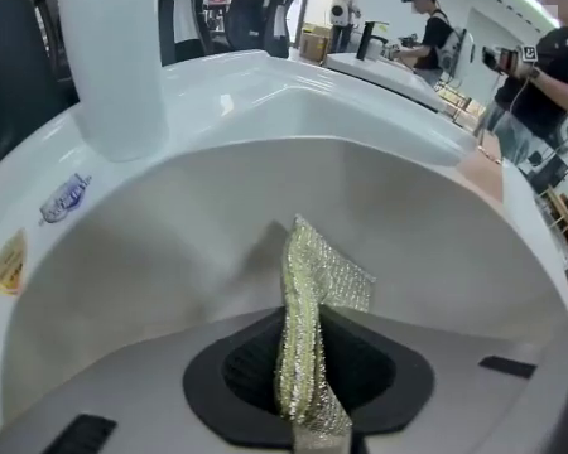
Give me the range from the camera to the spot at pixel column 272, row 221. 15.3 cm, roughly.
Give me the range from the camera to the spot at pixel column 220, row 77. 18.0 cm, roughly.
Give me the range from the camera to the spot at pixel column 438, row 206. 11.7 cm, roughly.
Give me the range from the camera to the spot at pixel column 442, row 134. 18.3 cm, roughly.
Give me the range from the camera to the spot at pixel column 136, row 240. 9.9 cm, roughly.
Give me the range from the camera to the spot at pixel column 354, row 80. 21.7 cm, roughly.
